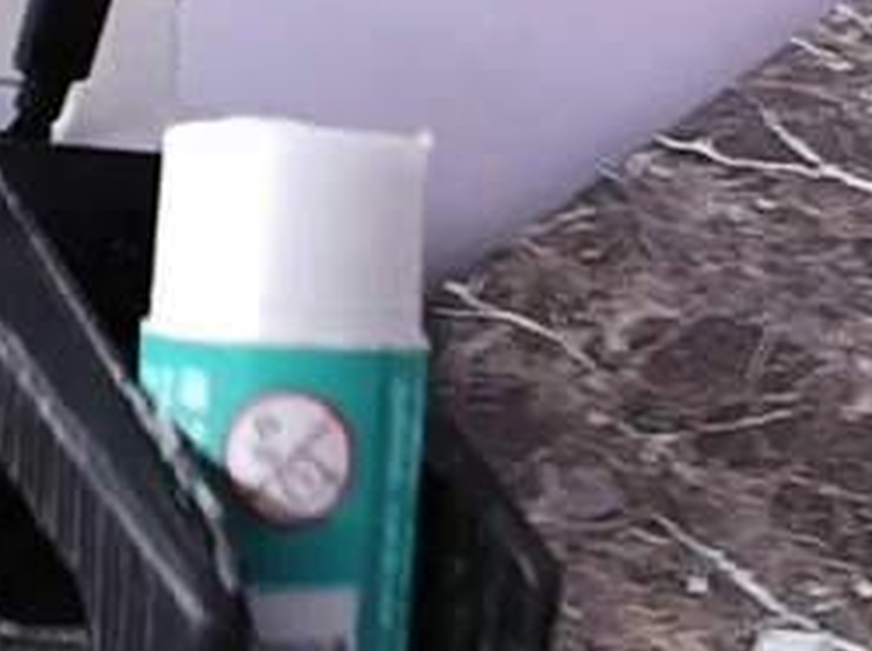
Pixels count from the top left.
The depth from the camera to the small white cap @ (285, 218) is 9 centimeters.
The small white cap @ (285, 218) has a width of 2 centimeters.
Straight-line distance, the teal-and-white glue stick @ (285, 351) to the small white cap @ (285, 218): 1 centimeter.
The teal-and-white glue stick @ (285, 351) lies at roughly 9 centimeters from the camera.
